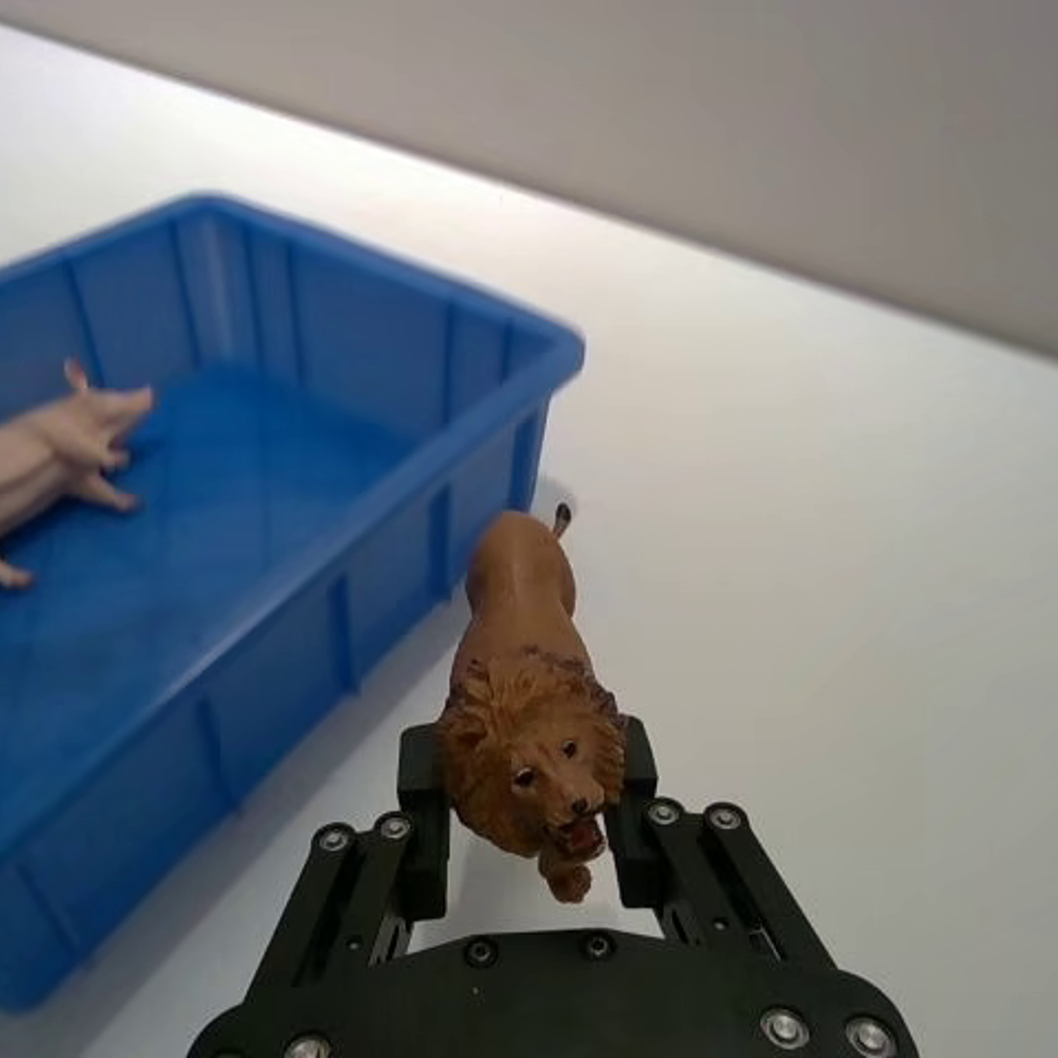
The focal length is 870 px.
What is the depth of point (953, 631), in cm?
30.0
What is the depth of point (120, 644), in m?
0.263
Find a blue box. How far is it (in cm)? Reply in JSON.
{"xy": [536, 344], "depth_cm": 28.7}
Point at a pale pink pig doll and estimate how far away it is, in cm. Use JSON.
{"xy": [7, 472], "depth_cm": 27.4}
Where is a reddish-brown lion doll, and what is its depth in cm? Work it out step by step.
Pixel: (525, 695)
Opposite edges: (444, 707), (616, 707)
Size in pixels = 616 - 444 = 172 px
Real size ≈ 3.1 cm
Distance = focal length × real size / size in pixels = 870 × 3.1 / 172 = 15.7 cm
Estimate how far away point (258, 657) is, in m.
0.202
